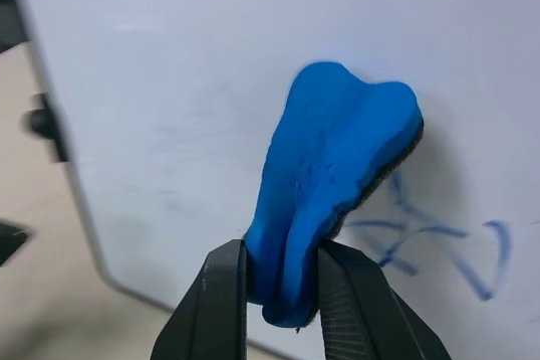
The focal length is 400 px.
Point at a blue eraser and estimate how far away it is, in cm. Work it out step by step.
Location: (346, 130)
Opposite edges: (277, 325), (366, 83)
Apparent size = √((366 - 277)² + (325 - 83)²) = 258 px
True size ≈ 6.6 cm
Distance = focal length × true size / apparent size = 400 × 6.6 / 258 = 10.2 cm
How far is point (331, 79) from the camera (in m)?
0.106
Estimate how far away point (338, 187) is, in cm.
9.6
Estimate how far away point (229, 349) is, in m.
0.064
